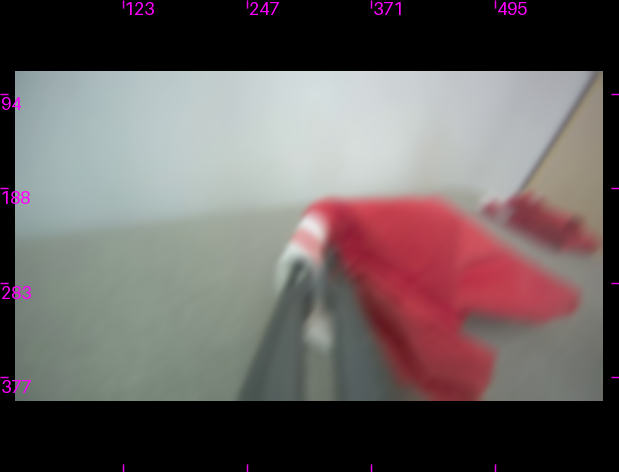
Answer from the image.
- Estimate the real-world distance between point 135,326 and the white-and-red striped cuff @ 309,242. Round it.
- 6 inches
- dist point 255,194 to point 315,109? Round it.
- 8 inches
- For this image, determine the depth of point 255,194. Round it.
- 19 inches
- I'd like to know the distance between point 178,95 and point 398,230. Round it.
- 15 inches
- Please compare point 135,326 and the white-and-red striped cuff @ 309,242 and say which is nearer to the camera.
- the white-and-red striped cuff @ 309,242
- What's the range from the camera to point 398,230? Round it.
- 5 inches
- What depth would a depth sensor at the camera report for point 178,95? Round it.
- 13 inches
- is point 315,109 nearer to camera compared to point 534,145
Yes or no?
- yes
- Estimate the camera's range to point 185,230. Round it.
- 10 inches
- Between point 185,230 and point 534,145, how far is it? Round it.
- 48 inches
